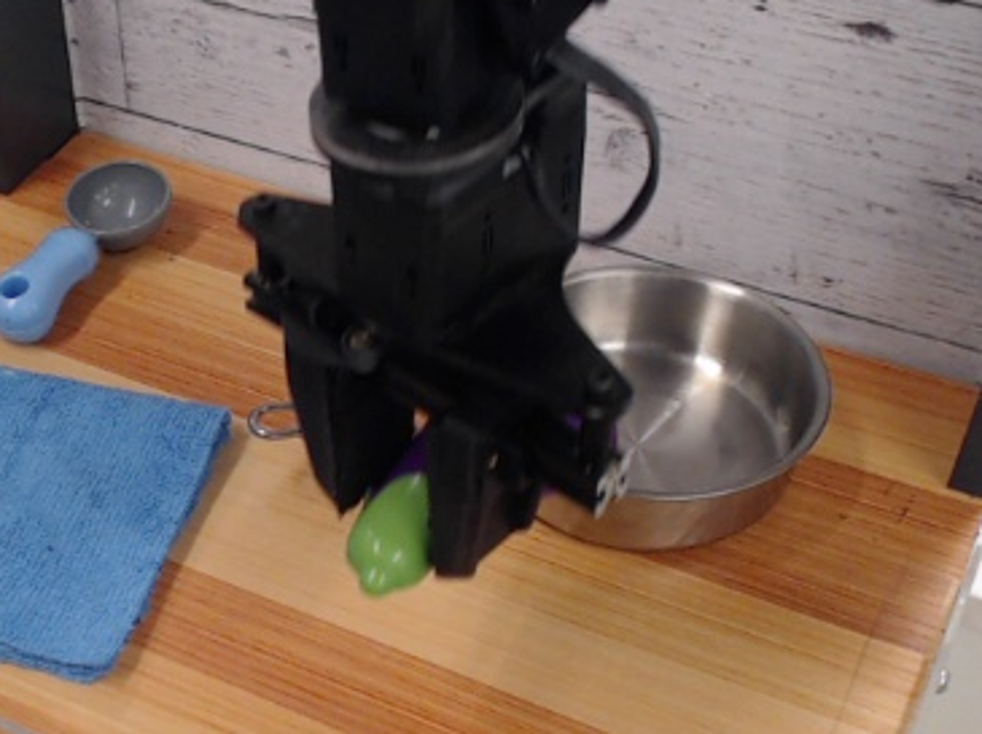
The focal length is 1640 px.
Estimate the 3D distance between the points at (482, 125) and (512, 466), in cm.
7.4
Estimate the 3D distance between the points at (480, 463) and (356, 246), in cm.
5.0
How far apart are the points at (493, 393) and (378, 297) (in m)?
0.030
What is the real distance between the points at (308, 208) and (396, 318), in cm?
4.4
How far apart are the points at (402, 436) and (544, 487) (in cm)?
4.4
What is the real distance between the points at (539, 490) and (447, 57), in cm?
11.5
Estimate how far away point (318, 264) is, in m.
0.344
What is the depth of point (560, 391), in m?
0.312
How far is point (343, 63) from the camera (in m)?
0.293
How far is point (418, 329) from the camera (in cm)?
32.4
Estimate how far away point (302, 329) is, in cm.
35.3
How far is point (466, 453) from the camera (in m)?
0.331
